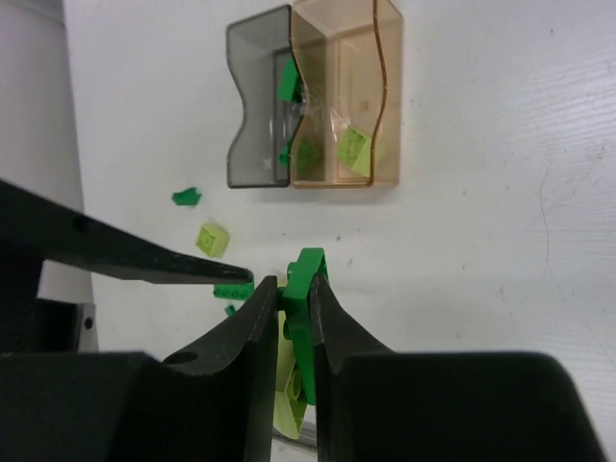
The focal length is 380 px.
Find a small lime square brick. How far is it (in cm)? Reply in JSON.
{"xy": [213, 240], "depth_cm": 46.7}
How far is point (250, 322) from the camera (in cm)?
9.5
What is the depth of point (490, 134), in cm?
30.3
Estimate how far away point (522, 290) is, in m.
0.297
